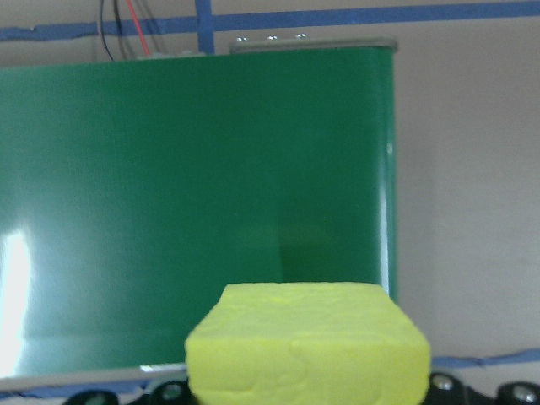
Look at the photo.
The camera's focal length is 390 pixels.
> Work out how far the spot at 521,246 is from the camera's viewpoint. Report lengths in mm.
274 mm.
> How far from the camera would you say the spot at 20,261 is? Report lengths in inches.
7.6 in.
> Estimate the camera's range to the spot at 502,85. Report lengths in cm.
26.3 cm.
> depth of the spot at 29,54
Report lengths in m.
0.249 m.
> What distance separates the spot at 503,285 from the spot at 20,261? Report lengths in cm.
30.2 cm.
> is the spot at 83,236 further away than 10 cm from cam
Yes.
